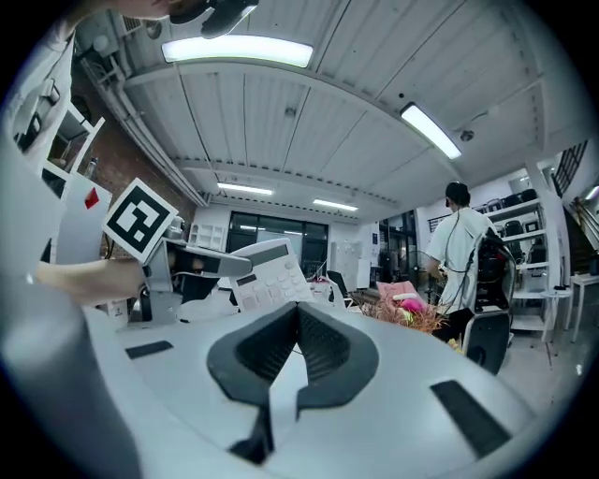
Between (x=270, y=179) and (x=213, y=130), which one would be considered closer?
(x=213, y=130)

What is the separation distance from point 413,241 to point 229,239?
21.736ft

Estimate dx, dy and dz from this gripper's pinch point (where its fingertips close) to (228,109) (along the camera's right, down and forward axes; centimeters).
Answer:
(-89.8, -166.0, 125.3)

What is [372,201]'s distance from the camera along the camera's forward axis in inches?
128.85

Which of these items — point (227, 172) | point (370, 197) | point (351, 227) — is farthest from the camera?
point (351, 227)

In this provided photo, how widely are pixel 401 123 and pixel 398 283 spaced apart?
84.74 inches

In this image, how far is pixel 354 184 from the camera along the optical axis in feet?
9.544

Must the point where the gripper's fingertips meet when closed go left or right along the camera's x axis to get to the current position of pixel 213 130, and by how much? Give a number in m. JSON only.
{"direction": "left", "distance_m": 1.279}

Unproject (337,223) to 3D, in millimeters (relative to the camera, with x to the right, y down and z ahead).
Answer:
(1247, -360, 4491)

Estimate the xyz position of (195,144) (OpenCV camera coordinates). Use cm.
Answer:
(-182.9, -158.2, 190.8)

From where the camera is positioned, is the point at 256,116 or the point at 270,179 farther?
the point at 270,179

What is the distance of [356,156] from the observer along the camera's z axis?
208.9 cm

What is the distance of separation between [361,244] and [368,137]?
3.439m

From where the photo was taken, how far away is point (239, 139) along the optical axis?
1.902 m

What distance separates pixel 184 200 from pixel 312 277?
4373mm

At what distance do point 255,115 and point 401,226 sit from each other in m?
5.577

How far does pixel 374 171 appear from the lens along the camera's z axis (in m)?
2.376

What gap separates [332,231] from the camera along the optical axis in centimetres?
443.7

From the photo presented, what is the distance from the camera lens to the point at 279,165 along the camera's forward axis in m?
2.517

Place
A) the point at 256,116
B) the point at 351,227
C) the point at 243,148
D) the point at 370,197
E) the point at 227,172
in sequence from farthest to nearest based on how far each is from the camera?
the point at 351,227
the point at 370,197
the point at 227,172
the point at 243,148
the point at 256,116

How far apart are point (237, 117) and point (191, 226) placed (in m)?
3.444

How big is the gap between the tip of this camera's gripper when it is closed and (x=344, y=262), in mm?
4443

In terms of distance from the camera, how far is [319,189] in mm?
2934

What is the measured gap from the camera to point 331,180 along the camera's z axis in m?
2.858

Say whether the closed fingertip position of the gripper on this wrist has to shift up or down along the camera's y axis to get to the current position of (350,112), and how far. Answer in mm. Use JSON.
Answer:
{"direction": "up", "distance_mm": 1532}

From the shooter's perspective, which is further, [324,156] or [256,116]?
[324,156]

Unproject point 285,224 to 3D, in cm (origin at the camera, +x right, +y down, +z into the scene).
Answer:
(-41.3, -29.1, 443.5)
